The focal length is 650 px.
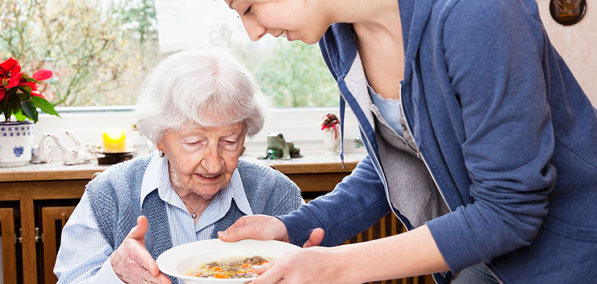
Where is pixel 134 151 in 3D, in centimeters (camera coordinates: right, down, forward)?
(-64, 4, 250)

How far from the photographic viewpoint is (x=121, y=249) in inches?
52.5

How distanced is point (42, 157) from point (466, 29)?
6.39ft

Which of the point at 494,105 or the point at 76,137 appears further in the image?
the point at 76,137

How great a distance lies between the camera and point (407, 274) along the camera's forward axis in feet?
3.45

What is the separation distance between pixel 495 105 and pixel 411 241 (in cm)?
25

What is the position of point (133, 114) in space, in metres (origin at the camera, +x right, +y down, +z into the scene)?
(-0.72, -0.12, 2.80)

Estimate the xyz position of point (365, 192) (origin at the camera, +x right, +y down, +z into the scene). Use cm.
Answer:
(16, 12, 153)

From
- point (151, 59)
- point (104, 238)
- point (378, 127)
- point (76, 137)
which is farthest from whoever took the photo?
point (151, 59)

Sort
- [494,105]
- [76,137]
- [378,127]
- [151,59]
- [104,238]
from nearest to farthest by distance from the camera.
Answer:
[494,105]
[378,127]
[104,238]
[76,137]
[151,59]

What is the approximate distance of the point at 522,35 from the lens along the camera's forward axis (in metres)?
0.96

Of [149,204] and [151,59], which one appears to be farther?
[151,59]

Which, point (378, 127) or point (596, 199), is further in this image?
point (378, 127)

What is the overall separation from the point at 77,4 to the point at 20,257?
3.67ft

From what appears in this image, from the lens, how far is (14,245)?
224 cm

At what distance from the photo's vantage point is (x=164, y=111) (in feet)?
5.17

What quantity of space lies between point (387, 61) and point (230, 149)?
1.77 ft

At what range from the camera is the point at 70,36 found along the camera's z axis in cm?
280

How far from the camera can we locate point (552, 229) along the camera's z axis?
111cm

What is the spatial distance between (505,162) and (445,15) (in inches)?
9.3

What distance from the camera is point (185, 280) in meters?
1.10

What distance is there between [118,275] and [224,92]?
494 millimetres

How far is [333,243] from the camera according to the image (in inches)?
58.6
